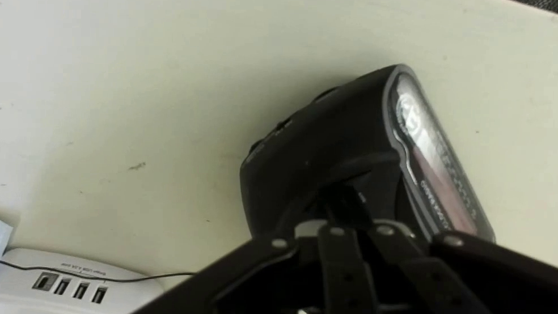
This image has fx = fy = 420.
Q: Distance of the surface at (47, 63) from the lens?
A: 19.4 cm
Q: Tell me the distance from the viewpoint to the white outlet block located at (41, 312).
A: 21.0 cm
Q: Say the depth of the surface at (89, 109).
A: 20.5 cm
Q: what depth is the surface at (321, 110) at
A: 18.0 cm
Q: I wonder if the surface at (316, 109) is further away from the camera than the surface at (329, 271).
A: yes
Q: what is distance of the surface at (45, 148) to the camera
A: 21.3 cm
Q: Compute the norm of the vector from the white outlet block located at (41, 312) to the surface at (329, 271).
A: 18.1 cm
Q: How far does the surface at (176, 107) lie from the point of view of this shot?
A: 20.7 cm
